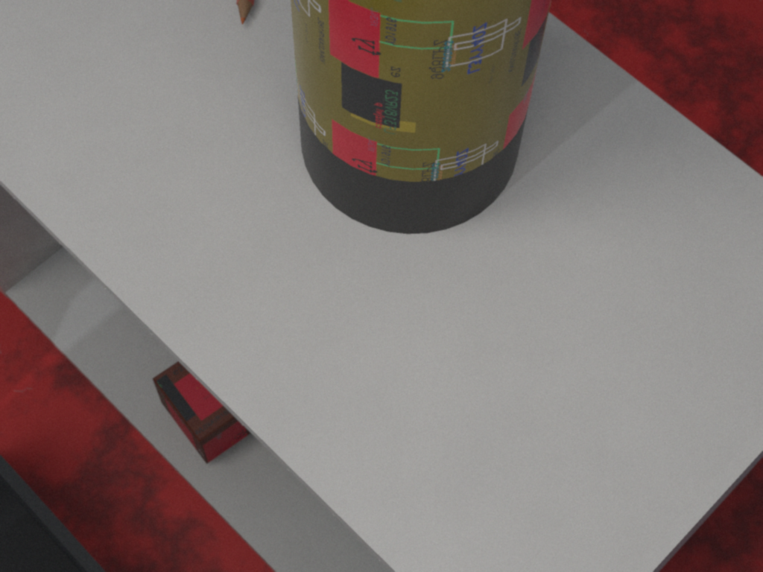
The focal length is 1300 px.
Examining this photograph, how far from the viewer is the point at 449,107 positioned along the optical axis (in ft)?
1.407

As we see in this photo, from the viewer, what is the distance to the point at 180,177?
515 millimetres

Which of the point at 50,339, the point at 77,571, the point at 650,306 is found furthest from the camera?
the point at 50,339

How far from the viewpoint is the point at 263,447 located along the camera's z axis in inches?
27.76

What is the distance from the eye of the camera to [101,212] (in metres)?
0.507

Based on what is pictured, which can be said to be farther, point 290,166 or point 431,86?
point 290,166

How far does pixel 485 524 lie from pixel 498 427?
36 millimetres

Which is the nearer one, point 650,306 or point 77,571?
point 650,306

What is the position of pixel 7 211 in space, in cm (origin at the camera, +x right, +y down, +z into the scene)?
(-19.8, -3.9, 69.0)

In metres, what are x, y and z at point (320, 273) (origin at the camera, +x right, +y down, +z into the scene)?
(-0.023, -0.005, 0.497)

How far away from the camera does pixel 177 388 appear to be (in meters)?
0.679

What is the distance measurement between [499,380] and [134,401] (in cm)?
29.8

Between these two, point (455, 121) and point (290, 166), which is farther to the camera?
point (290, 166)

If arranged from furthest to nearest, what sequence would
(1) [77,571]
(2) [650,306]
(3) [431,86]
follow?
(1) [77,571] > (2) [650,306] > (3) [431,86]

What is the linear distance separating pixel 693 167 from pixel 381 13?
0.187 metres

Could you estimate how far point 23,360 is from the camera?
731mm

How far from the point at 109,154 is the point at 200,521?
249 millimetres

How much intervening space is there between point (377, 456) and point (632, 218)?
140mm

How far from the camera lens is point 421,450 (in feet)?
1.532

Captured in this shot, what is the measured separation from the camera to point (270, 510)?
0.690m

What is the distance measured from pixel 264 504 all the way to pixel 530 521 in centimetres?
26.3

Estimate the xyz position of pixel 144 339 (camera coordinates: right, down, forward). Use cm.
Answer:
(-13.3, 3.0, 73.2)

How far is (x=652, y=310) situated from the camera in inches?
19.42
